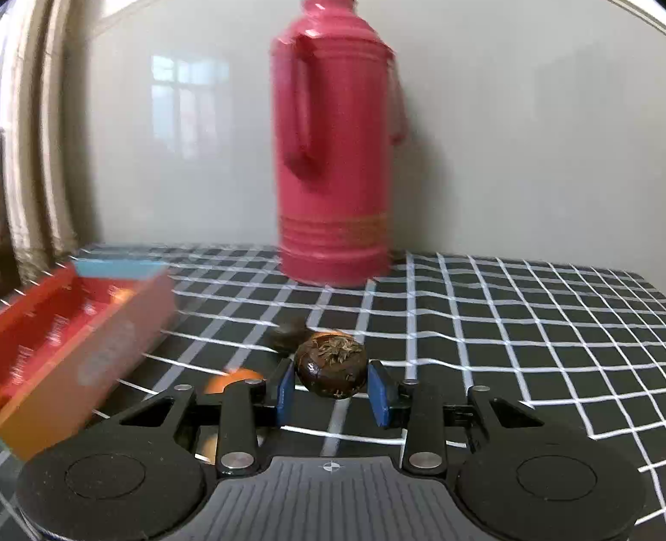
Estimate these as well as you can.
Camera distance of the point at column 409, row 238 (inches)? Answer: 19.0 inches
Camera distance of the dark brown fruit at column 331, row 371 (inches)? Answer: 4.7 inches
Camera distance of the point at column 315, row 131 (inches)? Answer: 11.9 inches
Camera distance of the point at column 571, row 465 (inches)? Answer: 1.7 inches
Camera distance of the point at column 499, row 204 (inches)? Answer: 17.1 inches
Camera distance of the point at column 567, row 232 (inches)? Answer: 16.5 inches
